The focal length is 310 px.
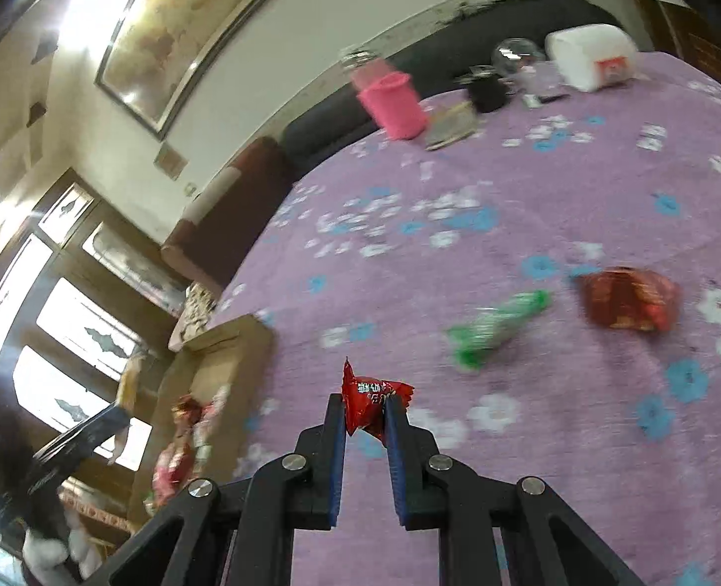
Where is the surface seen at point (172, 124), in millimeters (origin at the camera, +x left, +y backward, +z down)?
(1400, -1726, -1317)

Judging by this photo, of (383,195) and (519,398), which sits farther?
(383,195)

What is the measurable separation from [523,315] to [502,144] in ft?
0.755

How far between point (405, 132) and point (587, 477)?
491 millimetres

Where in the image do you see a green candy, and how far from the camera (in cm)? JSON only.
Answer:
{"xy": [495, 326], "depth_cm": 15.5}

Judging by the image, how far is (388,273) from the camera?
26.7cm

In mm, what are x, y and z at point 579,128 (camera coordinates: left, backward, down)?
(-223, -220, -178)

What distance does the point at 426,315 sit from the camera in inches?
8.32

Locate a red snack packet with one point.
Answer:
[629,299]

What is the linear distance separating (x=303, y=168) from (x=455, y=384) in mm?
1653

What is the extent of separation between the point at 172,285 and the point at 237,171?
2.094 m

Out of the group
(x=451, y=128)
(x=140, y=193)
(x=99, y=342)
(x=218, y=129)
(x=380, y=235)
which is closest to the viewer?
(x=380, y=235)

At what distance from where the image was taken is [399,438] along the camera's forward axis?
0.269 feet

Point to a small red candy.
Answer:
[373, 398]

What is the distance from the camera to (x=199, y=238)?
1283 mm

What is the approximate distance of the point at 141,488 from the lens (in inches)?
10.96

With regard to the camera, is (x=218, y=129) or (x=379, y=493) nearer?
(x=379, y=493)

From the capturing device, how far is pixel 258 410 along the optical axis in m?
0.270

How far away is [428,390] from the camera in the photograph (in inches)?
6.87

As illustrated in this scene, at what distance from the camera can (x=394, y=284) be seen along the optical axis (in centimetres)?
25.3
